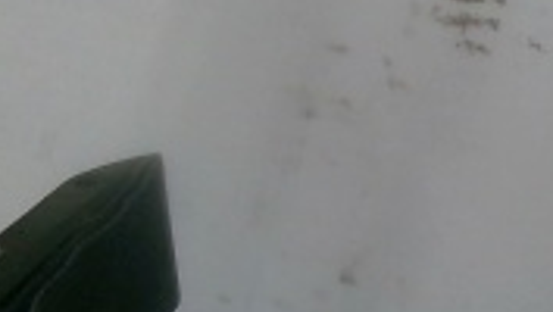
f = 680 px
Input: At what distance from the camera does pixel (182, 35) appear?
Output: I'd estimate 32.2 cm.
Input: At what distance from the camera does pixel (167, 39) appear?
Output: I'd estimate 32.4 cm.
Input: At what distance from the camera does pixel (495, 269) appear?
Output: I'd estimate 28.6 cm.
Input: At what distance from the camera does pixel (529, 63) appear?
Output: I'd estimate 27.9 cm.
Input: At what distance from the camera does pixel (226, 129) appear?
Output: I'd estimate 31.8 cm.
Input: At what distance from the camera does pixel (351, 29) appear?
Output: I'd estimate 30.0 cm.
